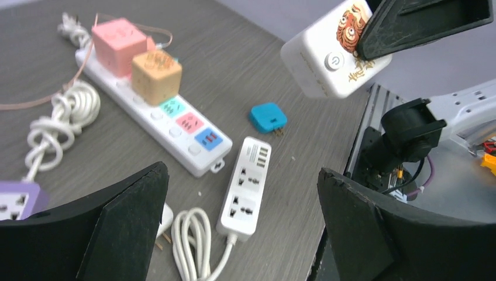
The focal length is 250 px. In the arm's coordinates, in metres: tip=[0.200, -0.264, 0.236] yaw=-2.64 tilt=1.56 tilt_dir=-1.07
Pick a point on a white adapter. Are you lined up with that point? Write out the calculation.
White adapter: pixel (238, 218)
Spot straight below the gripper: (199, 260)
Error right in the image ≈ 0.045 m
Error up in the image ≈ 0.054 m
Image right, in the arm's axes = (cos(yaw), sin(yaw)) = (cos(-2.64), sin(-2.64)) = (-0.877, -0.481)
Image up, in the arm's axes = (-sin(yaw), cos(yaw)) = (0.481, -0.877)
Move = error right × image right + error up × image up = 0.045 × (-0.877, -0.481) + 0.054 × (0.481, -0.877) = (-0.013, -0.069) m
Target = tip + move = (0.200, -0.264) + (-0.013, -0.069) = (0.187, -0.333) m
Length of the move = √((-0.013)² + (-0.069)²) = 0.070 m
Lined up (within 0.02 m)? 0.070 ≥ 0.02, so no
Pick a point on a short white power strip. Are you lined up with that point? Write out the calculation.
Short white power strip: pixel (179, 128)
Spot straight below the gripper: (199, 260)
Error right in the image ≈ -0.053 m
Error up in the image ≈ 0.186 m
Image right, in the arm's axes = (cos(yaw), sin(yaw)) = (cos(-2.64), sin(-2.64)) = (-0.877, -0.481)
Image up, in the arm's axes = (-sin(yaw), cos(yaw)) = (0.481, -0.877)
Move = error right × image right + error up × image up = -0.053 × (-0.877, -0.481) + 0.186 × (0.481, -0.877) = (0.136, -0.138) m
Target = tip + move = (0.200, -0.264) + (0.136, -0.138) = (0.336, -0.402) m
Length of the move = √(0.136² + (-0.138)²) = 0.194 m
Lined up (within 0.02 m)? 0.194 ≥ 0.02, so no
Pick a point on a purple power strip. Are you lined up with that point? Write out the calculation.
Purple power strip: pixel (23, 197)
Spot straight below the gripper: (199, 260)
Error right in the image ≈ -0.202 m
Error up in the image ≈ 0.049 m
Image right, in the arm's axes = (cos(yaw), sin(yaw)) = (cos(-2.64), sin(-2.64)) = (-0.877, -0.481)
Image up, in the arm's axes = (-sin(yaw), cos(yaw)) = (0.481, -0.877)
Move = error right × image right + error up × image up = -0.202 × (-0.877, -0.481) + 0.049 × (0.481, -0.877) = (0.201, 0.054) m
Target = tip + move = (0.200, -0.264) + (0.201, 0.054) = (0.401, -0.210) m
Length of the move = √(0.201² + 0.054²) = 0.208 m
Lined up (within 0.02 m)? 0.208 ≥ 0.02, so no
